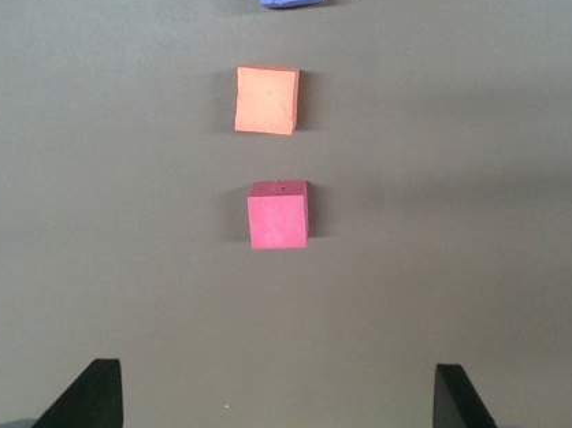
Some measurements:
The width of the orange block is 5.9 cm.
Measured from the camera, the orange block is 53.3 cm away.
